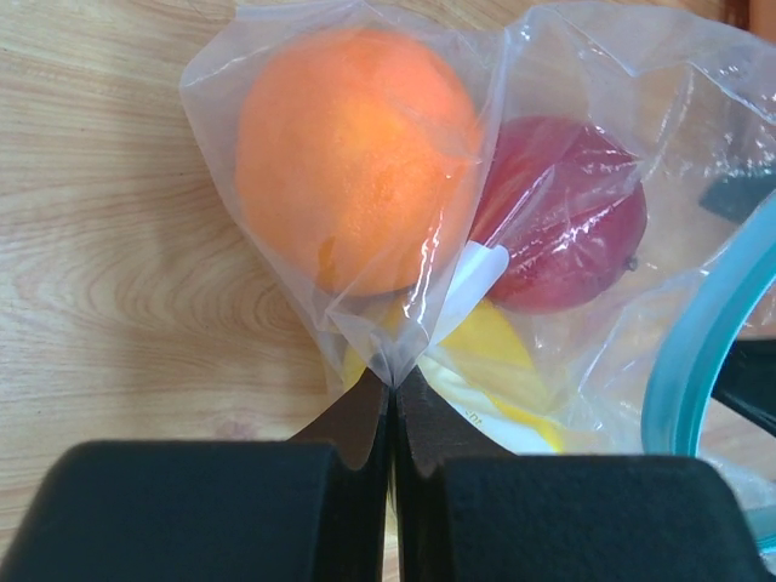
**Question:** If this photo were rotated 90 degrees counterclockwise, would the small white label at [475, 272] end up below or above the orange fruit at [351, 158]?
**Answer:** above

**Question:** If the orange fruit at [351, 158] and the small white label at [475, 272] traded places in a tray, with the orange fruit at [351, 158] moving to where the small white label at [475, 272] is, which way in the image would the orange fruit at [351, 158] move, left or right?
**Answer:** right

